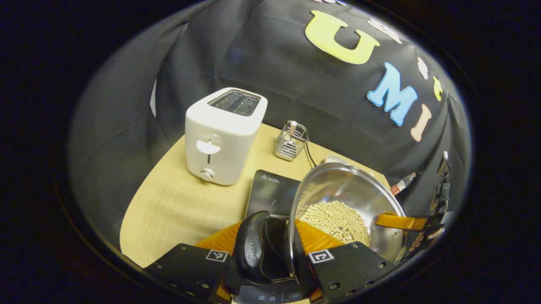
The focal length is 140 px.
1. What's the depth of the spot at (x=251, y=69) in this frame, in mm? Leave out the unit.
394
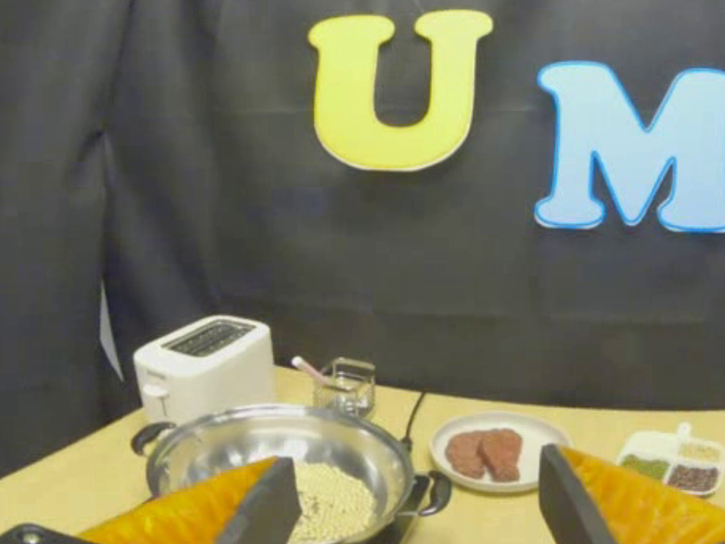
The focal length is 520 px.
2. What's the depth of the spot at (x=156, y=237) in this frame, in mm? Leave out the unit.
939
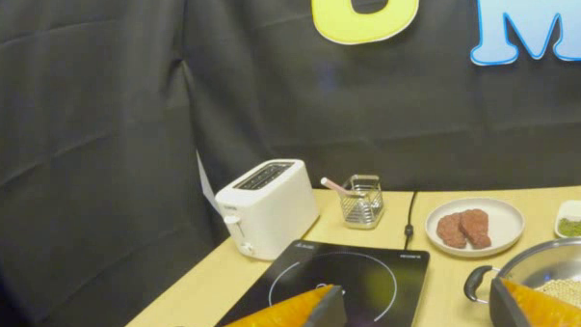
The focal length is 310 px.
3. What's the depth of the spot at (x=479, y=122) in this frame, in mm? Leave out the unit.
669
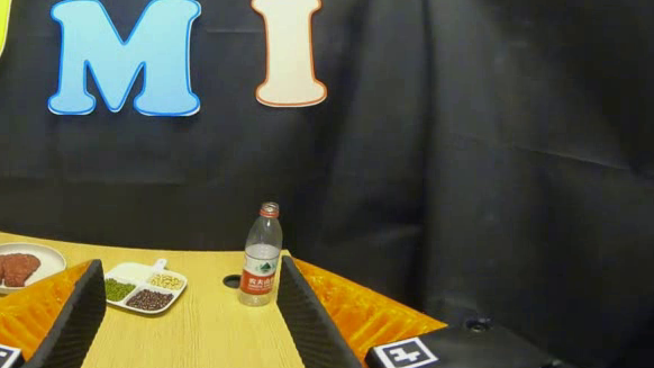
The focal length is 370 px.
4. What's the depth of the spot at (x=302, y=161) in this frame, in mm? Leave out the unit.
874
